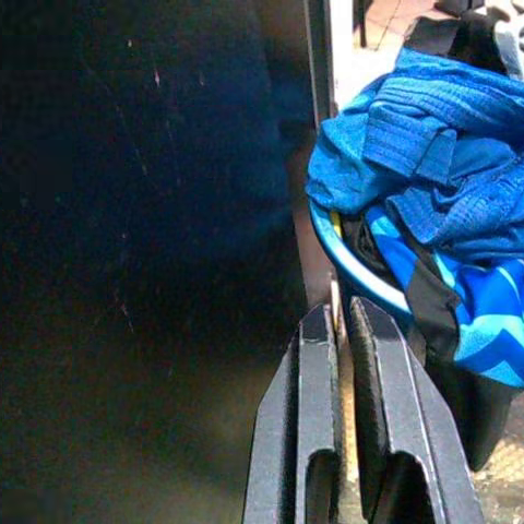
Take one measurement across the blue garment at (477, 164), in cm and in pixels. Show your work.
True size: about 13.5 cm
Opposite edges: (450, 252), (504, 78)
Size in pixels = sqrt((504 - 450)^2 + (252 - 78)^2) = 182 px
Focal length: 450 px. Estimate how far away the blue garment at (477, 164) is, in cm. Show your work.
Distance from the camera = focal length * true size / size in pixels = 450 * 13.5 / 182 = 33.4 cm
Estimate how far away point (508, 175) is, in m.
0.32
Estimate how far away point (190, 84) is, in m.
0.20
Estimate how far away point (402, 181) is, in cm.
36.2
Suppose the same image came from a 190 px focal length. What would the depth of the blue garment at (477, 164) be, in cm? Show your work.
Distance from the camera = focal length * true size / size in pixels = 190 * 13.5 / 182 = 14.1 cm
